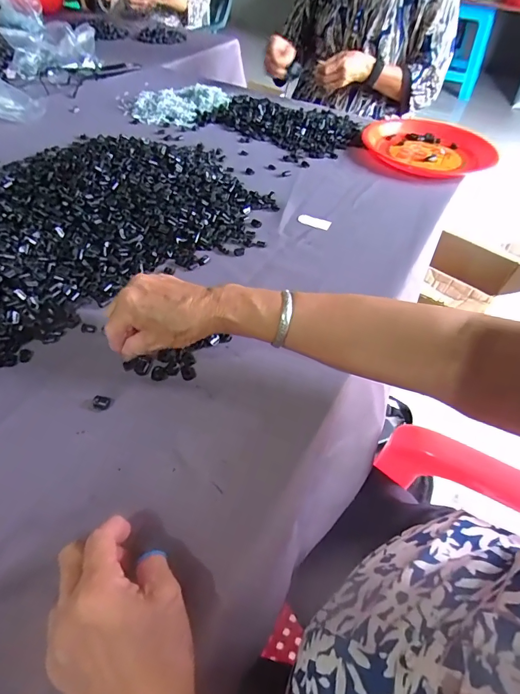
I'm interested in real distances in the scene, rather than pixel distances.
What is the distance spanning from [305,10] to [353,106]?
0.29 metres

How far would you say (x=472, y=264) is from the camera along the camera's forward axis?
1082 millimetres

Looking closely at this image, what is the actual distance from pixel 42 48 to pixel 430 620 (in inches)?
57.71

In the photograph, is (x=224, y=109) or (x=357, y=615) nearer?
(x=357, y=615)

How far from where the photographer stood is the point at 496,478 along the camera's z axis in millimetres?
398

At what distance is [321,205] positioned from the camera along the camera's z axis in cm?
67.2

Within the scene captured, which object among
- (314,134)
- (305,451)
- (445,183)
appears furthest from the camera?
(314,134)

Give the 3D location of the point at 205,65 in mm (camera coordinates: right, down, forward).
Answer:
(-156, -801, 1162)

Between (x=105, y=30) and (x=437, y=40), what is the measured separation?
42.68 inches

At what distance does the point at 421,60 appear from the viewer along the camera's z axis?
1010 mm

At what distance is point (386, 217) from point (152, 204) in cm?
37.3

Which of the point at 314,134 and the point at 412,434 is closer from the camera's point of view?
the point at 412,434

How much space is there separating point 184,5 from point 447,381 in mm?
1795

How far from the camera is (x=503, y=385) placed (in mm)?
310

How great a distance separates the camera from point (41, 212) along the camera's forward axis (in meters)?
0.54

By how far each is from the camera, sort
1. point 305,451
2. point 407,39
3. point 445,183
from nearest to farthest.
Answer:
point 305,451 → point 445,183 → point 407,39

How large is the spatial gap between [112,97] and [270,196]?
58.3cm

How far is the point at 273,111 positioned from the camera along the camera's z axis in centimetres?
89.3

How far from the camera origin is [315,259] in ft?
1.98

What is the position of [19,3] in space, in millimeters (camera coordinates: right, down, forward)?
(-813, -1158, 1379)

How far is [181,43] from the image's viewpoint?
140.3 cm

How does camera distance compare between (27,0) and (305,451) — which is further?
(27,0)

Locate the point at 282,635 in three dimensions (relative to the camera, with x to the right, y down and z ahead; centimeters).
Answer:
(2.6, 33.3, 47.1)
